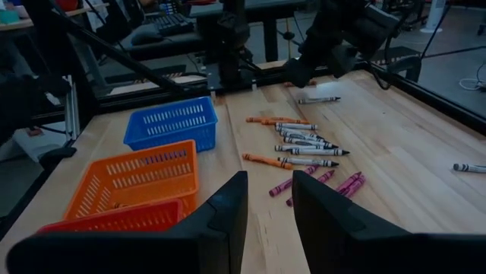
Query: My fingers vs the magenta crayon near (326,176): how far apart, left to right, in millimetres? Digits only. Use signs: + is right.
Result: +104
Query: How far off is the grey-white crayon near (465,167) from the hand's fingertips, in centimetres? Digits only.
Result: 36.5
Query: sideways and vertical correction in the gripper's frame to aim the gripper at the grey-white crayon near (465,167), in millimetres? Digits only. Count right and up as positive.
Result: +287, -99
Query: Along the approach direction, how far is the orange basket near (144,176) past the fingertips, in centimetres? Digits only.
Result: 23.5
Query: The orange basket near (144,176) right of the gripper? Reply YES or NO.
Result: NO
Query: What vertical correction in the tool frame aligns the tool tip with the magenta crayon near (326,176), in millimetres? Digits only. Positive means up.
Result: -118
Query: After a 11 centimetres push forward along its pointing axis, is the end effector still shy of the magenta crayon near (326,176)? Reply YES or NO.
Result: YES
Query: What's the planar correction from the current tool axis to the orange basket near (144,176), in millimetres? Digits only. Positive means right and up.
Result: -165, -131
